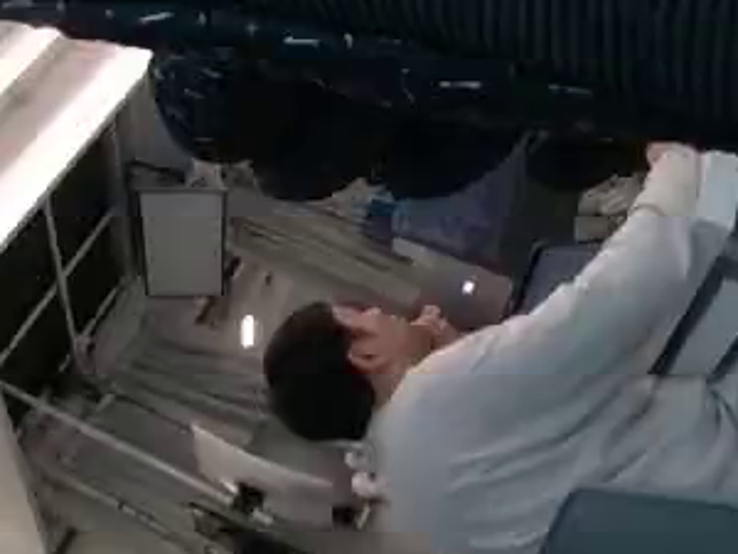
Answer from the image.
- How far does the camera sit from the spot at 451,422?
- The range from the camera to the spot at 451,422 is 133 cm.
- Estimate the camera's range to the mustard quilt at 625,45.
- The camera can't see the mustard quilt from here.
- At which pixel can you see a seated person, and how far away, in cm?
- 559,407, 130 cm
- Which of the two, the spot at 301,333 or the spot at 549,385, is further from the camera?
- Of the spot at 301,333 and the spot at 549,385, the one farther from the camera is the spot at 301,333.
